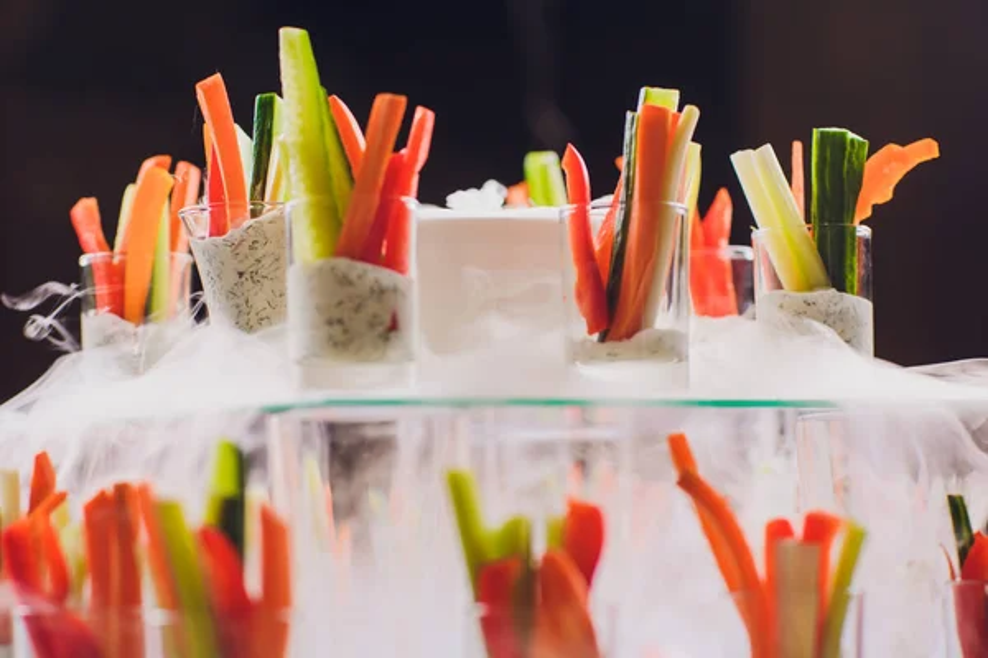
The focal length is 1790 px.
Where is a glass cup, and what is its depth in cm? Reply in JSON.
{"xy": [353, 298], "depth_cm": 70.9}
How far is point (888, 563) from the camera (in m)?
0.76
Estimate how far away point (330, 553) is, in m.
0.71
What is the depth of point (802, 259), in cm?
82.1
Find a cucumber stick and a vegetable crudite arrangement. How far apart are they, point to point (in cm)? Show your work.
Cucumber stick: at (307, 147), depth ≈ 72.9 cm
Vegetable crudite arrangement: at (349, 222), depth ≈ 71.7 cm
Gap across the image ≈ 3.6 cm
Depth gap = 72.9 - 71.7 = 1.2 cm
Straight-line distance = √(gap across the image² + depth gap²) = √(3.6² + 1.2²) = 3.8 cm
